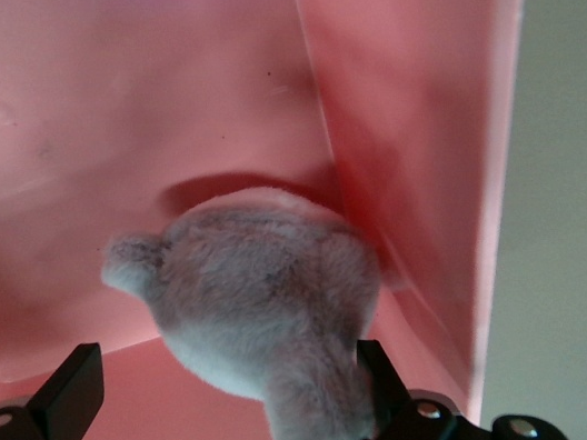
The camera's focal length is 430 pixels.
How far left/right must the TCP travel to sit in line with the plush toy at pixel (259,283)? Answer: 0.011m to the right.
